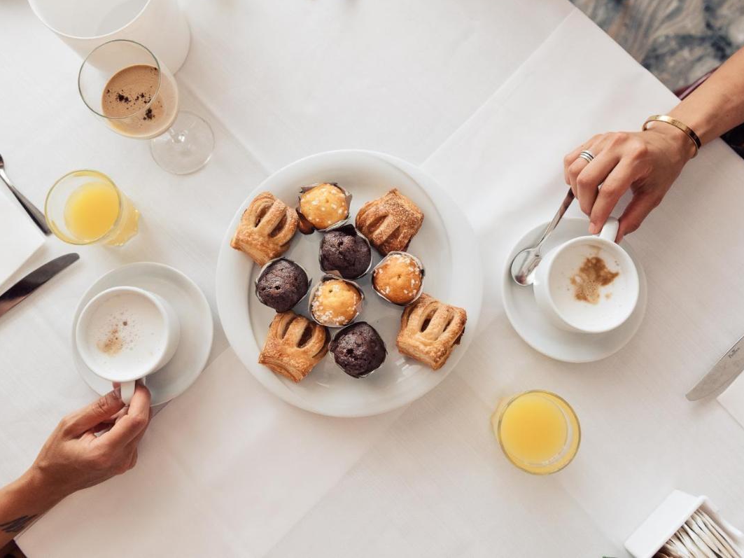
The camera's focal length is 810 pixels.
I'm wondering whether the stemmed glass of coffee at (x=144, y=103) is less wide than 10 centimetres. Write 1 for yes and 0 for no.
1
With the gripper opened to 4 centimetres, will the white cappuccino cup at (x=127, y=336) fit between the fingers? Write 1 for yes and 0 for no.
0
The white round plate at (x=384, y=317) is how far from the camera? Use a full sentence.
The white round plate at (x=384, y=317) is at a depth of 82.7 centimetres.
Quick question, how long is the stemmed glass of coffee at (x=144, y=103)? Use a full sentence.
The estimated length of the stemmed glass of coffee at (x=144, y=103) is 16.0 centimetres.
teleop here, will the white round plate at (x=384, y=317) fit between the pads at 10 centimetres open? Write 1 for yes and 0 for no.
0
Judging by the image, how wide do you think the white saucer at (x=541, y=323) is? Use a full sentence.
From the image, the width of the white saucer at (x=541, y=323) is estimated at 14.4 centimetres.
